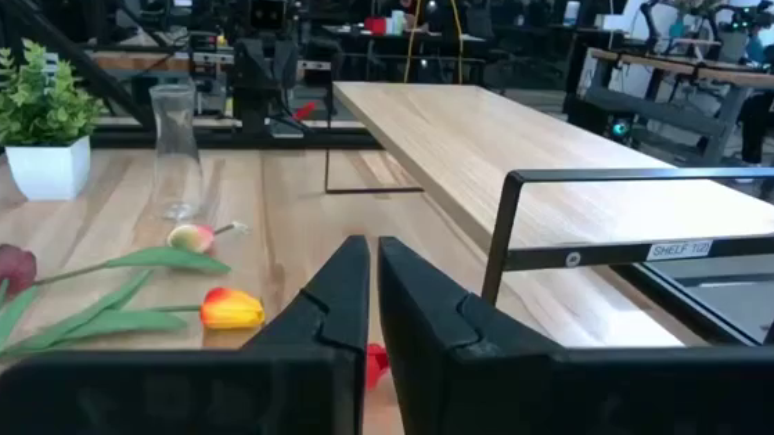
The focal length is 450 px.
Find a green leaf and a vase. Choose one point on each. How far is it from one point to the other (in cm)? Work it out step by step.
Green leaf: pixel (162, 255), depth ≈ 40.7 cm
Vase: pixel (177, 190), depth ≈ 51.4 cm
Gap in the image plane ≈ 6.2 cm
Depth gap = 51.4 - 40.7 = 10.7 cm
Straight-line distance = √(gap in the image plane² + depth gap²) = √(6.2² + 10.7²) = 12.4 cm
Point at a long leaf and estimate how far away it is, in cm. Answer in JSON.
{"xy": [118, 297], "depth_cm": 36.8}
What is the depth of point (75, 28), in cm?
177.3
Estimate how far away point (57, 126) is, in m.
0.482
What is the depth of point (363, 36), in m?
4.089
